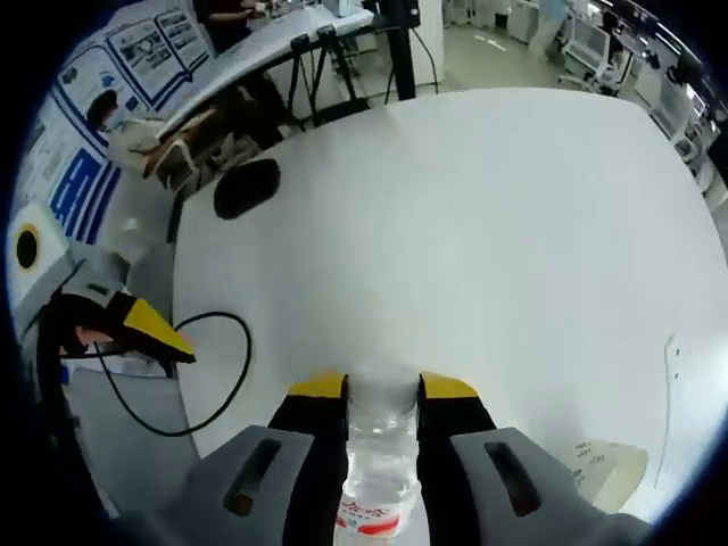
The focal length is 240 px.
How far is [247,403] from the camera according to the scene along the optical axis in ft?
0.576

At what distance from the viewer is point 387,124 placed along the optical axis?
26.8 centimetres

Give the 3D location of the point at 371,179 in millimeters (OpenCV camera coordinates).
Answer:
(-6, -88, 238)

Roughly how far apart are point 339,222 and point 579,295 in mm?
240

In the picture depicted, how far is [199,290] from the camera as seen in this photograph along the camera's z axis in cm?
22.8

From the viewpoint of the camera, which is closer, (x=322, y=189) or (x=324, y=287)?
(x=324, y=287)

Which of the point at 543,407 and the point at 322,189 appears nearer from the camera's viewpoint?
the point at 543,407

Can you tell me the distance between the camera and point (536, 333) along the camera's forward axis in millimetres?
161

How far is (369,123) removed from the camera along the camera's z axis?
0.274 metres

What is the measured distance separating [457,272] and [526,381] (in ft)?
0.360

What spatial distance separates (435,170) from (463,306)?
0.140 metres

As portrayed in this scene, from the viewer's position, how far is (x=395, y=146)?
251 millimetres

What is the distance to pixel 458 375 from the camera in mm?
162

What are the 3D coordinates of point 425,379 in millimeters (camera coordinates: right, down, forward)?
(22, 51, 97)

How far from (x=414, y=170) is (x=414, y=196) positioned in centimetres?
3.5

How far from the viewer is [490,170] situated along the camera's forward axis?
22.1cm

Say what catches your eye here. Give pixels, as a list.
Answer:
- clear plastic bottle (380, 462)
- printed paper packet (607, 466)

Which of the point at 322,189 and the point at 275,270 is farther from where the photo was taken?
the point at 322,189
